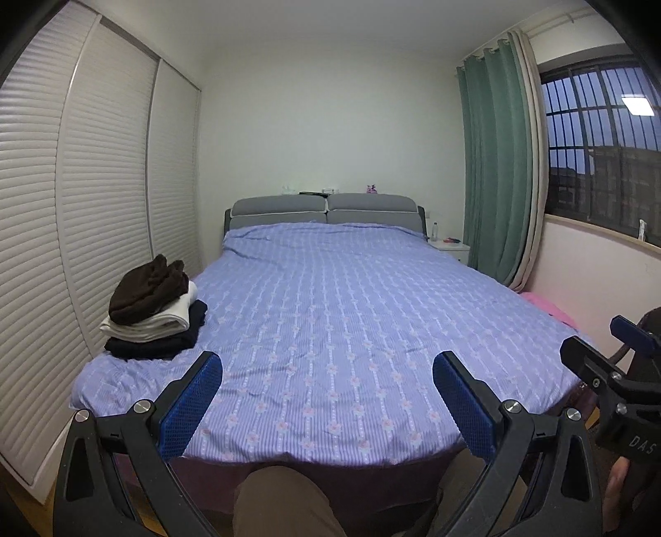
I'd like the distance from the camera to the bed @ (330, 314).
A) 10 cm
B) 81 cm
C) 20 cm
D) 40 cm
B
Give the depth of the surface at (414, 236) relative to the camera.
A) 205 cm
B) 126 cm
A
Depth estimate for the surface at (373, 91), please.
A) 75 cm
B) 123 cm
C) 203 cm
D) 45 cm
C
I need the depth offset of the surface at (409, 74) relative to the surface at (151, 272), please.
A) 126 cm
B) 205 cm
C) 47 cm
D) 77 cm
A
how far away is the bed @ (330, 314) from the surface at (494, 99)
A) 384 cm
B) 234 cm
B
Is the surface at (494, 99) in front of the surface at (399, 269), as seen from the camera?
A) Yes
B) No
B
